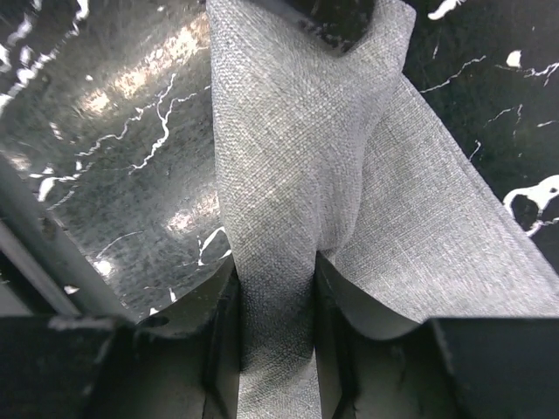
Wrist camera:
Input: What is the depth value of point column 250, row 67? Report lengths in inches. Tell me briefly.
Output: I'd estimate 4.0in.
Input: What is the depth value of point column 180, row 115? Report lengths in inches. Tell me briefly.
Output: I'd estimate 5.4in.
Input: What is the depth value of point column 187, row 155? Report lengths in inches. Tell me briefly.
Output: I'd estimate 5.5in.
